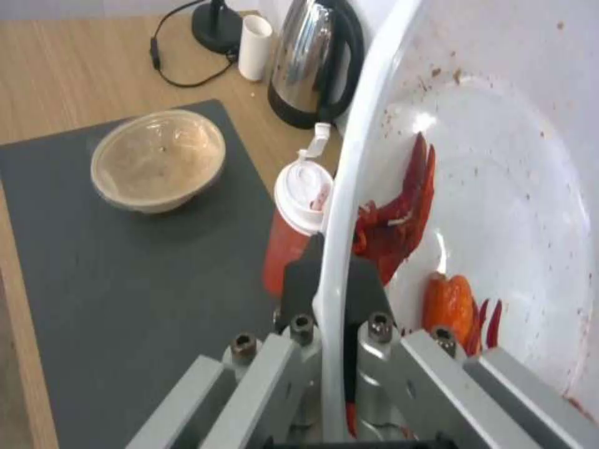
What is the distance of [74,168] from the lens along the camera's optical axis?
516mm

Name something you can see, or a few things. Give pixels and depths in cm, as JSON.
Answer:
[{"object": "bowl", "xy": [512, 174], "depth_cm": 18.3}]

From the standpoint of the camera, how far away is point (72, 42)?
63.8 centimetres

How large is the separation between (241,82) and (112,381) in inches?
22.21

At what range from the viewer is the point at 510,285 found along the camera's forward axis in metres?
0.19

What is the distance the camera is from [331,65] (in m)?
0.66

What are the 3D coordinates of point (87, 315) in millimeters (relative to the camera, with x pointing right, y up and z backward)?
(-303, -95, -427)

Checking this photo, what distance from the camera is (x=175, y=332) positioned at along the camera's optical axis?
455 mm

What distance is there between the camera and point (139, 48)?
695mm

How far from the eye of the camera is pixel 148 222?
51.8cm

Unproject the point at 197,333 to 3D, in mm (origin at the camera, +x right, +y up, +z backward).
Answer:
(-158, -124, -464)

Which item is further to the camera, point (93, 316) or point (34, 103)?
point (34, 103)

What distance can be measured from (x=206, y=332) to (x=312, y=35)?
47.9 cm

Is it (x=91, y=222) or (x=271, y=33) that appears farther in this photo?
(x=271, y=33)

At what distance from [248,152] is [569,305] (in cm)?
57.4

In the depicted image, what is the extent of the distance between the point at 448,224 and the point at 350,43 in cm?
50.5

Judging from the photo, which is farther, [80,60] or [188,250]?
[80,60]

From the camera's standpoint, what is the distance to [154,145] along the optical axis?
538 millimetres
